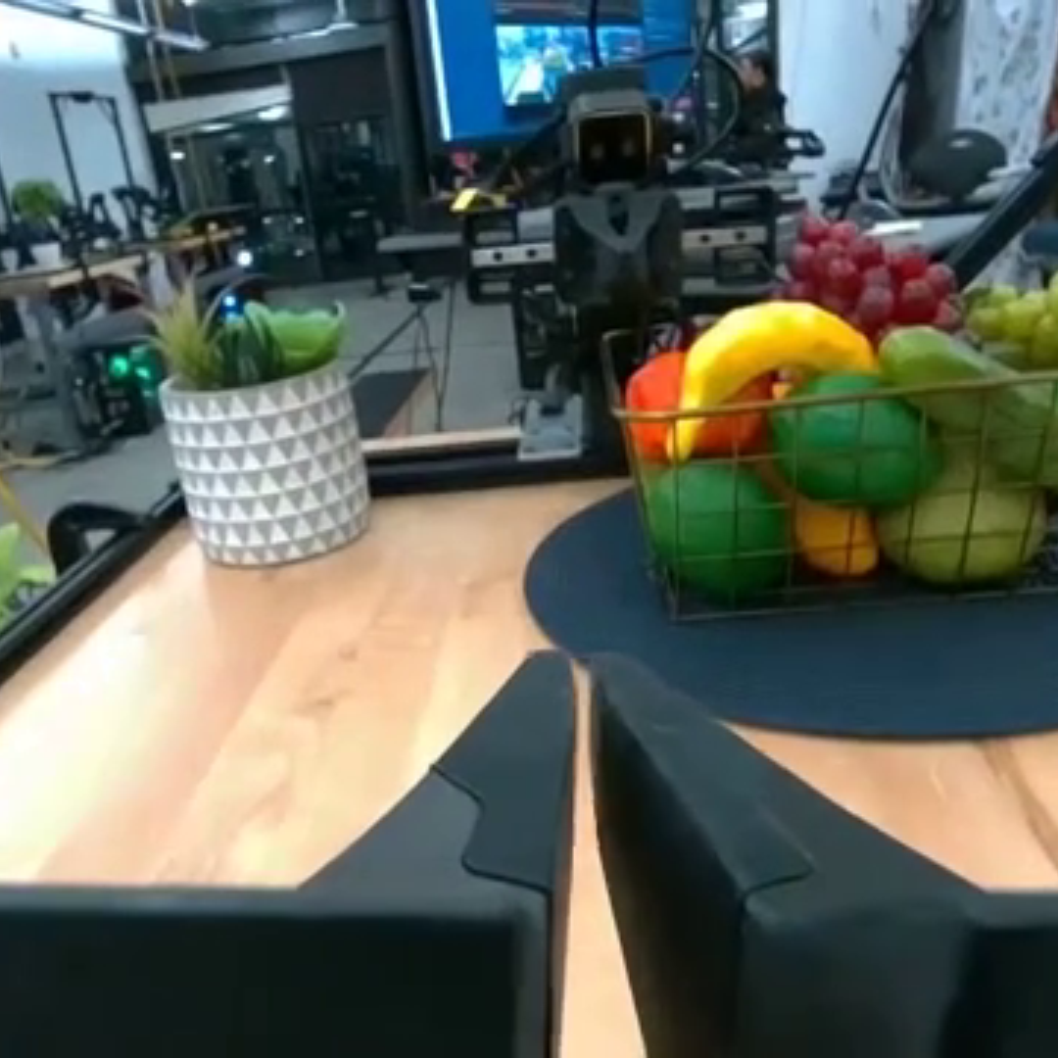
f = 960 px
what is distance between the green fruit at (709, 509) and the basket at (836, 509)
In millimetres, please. Somewhere around 68 mm.
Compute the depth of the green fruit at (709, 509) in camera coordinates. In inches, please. It's roughly 19 in from the lens.
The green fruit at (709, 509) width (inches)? Somewhere near 3 in.
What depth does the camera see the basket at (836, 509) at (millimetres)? Estimated at 483 mm.
